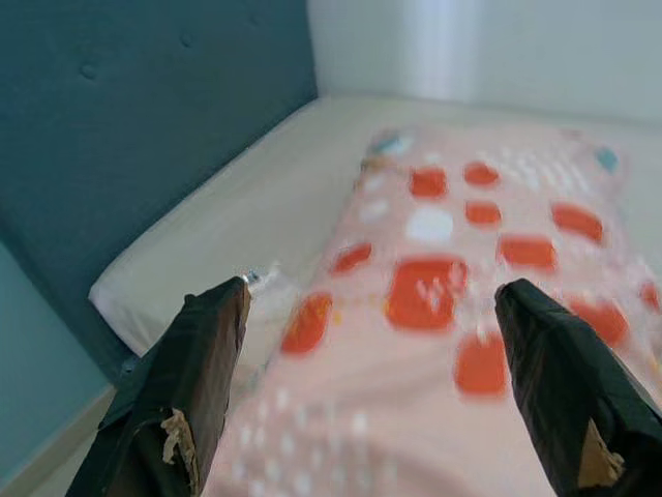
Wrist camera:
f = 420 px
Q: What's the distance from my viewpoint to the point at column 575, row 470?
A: 7.2 cm
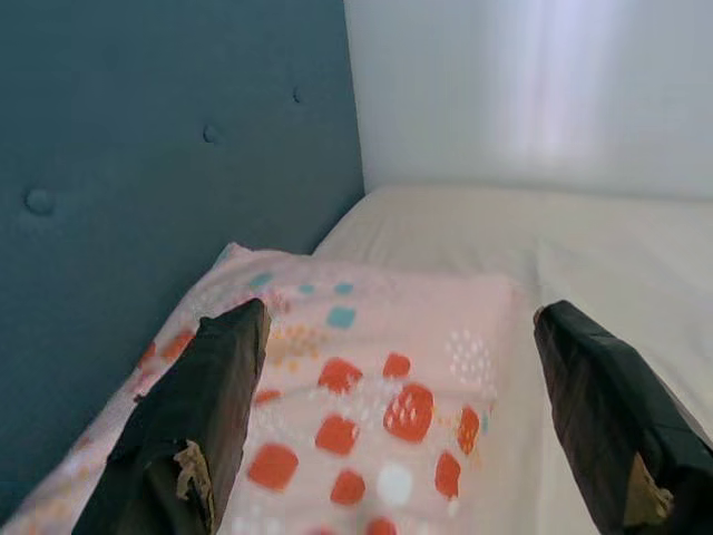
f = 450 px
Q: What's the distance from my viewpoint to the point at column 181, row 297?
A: 50.5 cm
